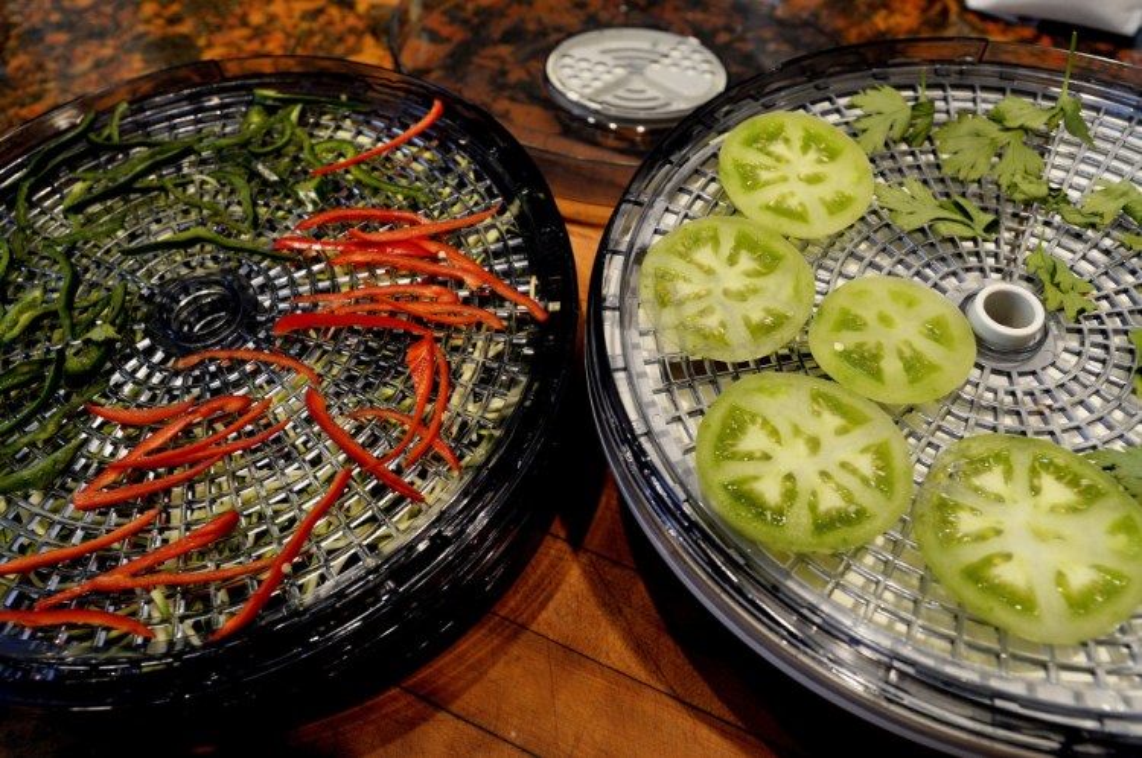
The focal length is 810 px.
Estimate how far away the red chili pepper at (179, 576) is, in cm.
29.6
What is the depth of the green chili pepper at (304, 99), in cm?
43.7
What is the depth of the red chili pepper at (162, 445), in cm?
33.0
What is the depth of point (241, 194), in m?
0.403
